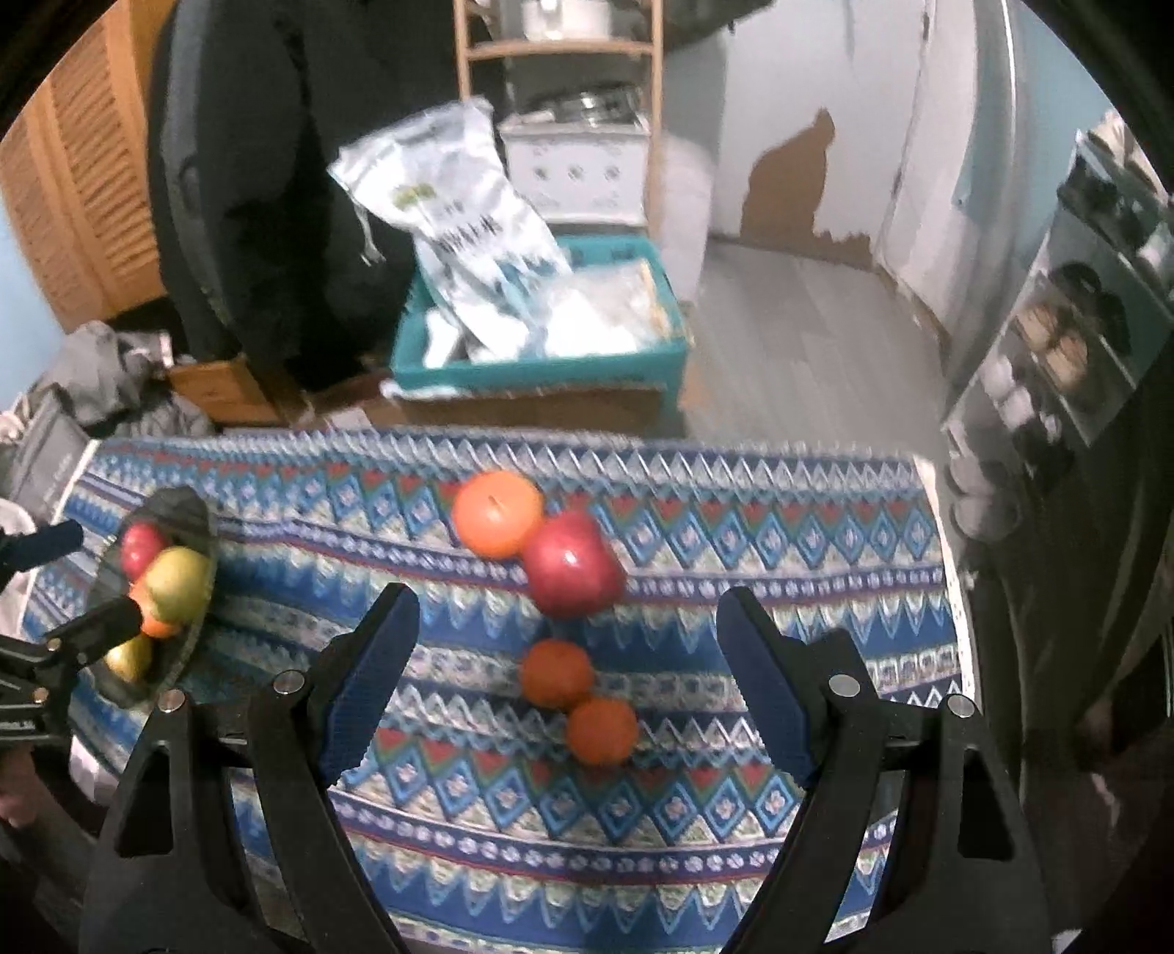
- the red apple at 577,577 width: 5.9 centimeters.
